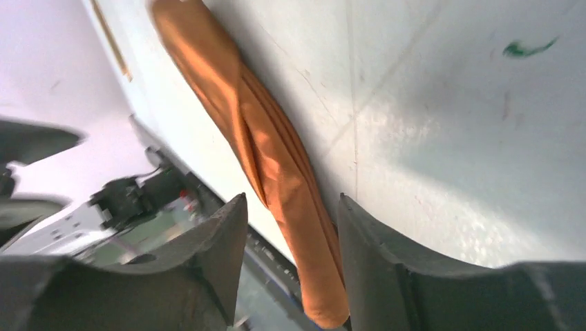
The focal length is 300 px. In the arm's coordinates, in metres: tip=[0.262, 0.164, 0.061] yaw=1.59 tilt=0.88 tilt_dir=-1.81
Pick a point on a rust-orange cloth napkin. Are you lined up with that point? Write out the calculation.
Rust-orange cloth napkin: pixel (244, 112)
Going straight down, the gripper lands at: (355, 159)
Offset right in the picture: about -0.071 m
Offset up in the picture: about 0.011 m
Picture right, in the arm's axes = (cos(yaw), sin(yaw)) = (cos(1.59), sin(1.59)) = (-0.019, 1.000)
Picture up, in the arm's axes = (-sin(yaw), cos(yaw)) = (-1.000, -0.019)
Move = offset right * picture right + offset up * picture up = -0.071 * (-0.019, 1.000) + 0.011 * (-1.000, -0.019) = (-0.010, -0.071) m
Target = tip + move = (0.262, 0.164) + (-0.010, -0.071) = (0.252, 0.093) m
Length of the move = sqrt((-0.010)^2 + (-0.071)^2) = 0.072 m
Lined up (within 0.02 m)? 0.072 >= 0.02, so no
